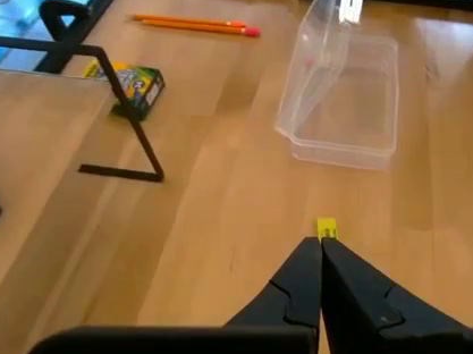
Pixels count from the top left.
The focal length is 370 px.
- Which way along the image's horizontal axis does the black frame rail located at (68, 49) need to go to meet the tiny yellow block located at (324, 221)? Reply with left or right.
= right
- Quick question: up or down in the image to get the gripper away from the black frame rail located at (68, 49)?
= down
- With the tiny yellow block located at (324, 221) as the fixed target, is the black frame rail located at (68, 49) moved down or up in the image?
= down
